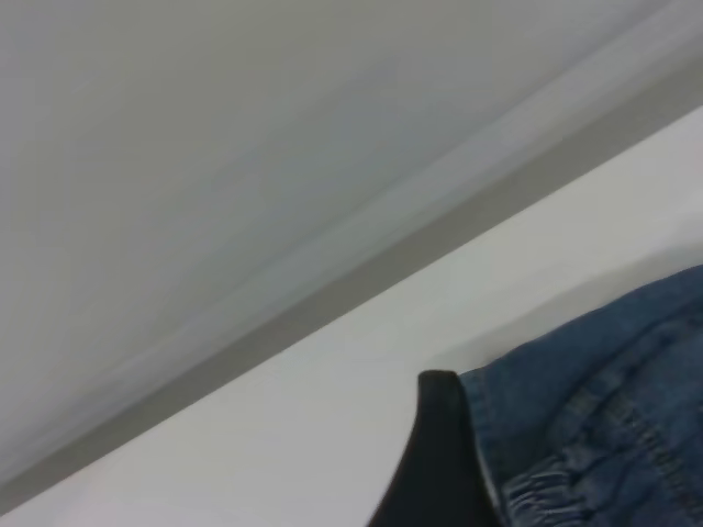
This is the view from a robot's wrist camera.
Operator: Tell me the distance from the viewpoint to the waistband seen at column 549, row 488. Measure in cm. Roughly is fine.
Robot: 46
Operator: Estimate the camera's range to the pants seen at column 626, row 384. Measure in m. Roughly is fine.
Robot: 0.46
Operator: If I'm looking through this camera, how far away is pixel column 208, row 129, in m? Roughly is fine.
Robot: 0.39
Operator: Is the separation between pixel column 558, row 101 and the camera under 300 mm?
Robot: no
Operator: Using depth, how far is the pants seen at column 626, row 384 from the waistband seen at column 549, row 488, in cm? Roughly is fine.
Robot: 9
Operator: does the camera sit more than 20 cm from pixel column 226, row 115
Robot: yes
